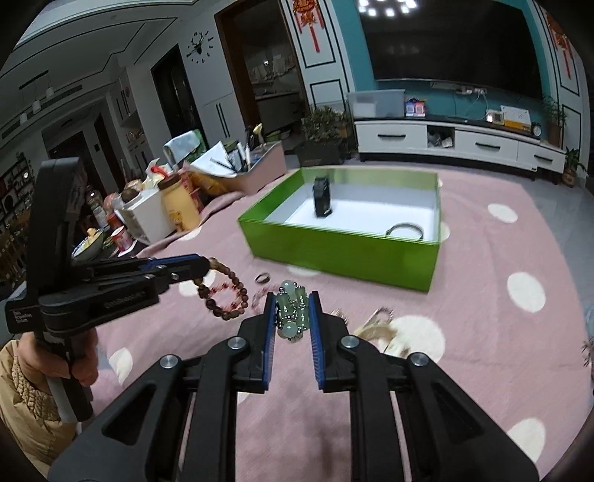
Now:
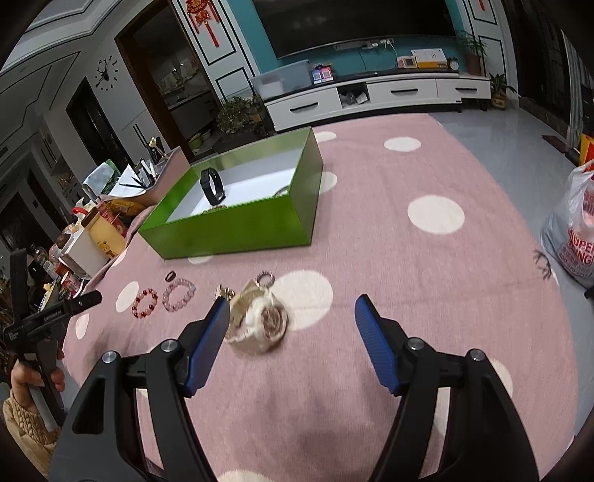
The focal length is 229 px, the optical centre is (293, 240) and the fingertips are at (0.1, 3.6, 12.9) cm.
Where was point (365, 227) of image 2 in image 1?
[474, 288]
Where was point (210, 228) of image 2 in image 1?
[324, 244]
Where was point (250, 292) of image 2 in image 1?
[374, 327]
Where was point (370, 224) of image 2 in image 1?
[478, 287]
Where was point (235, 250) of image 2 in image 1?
[346, 273]
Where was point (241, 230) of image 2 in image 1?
[360, 257]
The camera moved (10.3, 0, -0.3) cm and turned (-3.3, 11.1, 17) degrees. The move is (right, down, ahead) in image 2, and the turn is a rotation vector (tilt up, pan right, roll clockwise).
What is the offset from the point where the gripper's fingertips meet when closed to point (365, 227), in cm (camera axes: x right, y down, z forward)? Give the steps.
In image 1: (474, 288)
Lens distortion: too large to triangulate
Depth ≈ 25.9 cm
Right of the camera ≈ 8.4 cm
Down from the camera ≈ -1.6 cm
From the fingertips = (right, down, depth) - fingertips = (8.4, -1.6, 25.9) - (0.1, 3.6, 12.9) = (8.3, -5.2, 13.0) cm
Would closing now pinch that exact spot? no
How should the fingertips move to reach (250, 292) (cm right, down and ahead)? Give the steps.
In image 1: (374, 327)
Lens distortion: too large to triangulate
Depth ≈ 22.6 cm
Right of the camera ≈ -4.4 cm
Down from the camera ≈ 5.2 cm
From the fingertips = (right, down, depth) - fingertips = (-4.4, 5.2, 22.6) - (0.1, 3.6, 12.9) = (-4.5, 1.6, 9.7) cm
Would closing now pinch that exact spot? no
